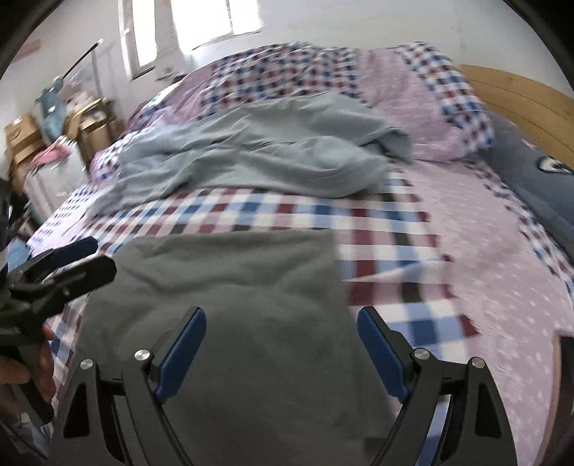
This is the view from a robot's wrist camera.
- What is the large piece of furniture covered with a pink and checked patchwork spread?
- It is a bed.
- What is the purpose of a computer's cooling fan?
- To prevent overheating
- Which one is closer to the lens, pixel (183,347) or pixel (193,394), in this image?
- Pixel (183,347)
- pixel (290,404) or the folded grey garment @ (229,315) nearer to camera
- Pixel (290,404)
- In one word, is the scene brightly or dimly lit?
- Brightly
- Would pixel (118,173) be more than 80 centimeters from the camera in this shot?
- Nope
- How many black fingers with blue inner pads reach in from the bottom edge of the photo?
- There are two such fingers.
